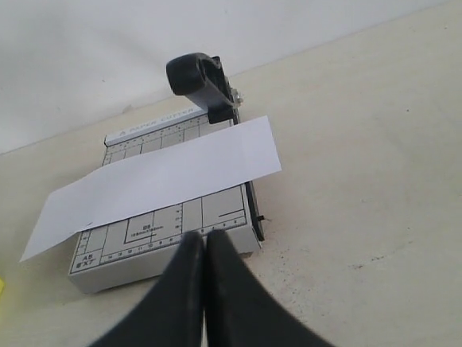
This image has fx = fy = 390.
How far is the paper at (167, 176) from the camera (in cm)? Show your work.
Actual span: about 27.9 cm
Endpoints: (38, 222), (272, 140)
Span in pixels = sqrt((272 - 38)^2 + (222 - 140)^2) = 248 px
Distance from the camera = focal length * actual span / span in pixels = 390 * 27.9 / 248 = 43.9 cm
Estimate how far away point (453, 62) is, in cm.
45.9
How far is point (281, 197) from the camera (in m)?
0.392
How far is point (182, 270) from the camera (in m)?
0.091
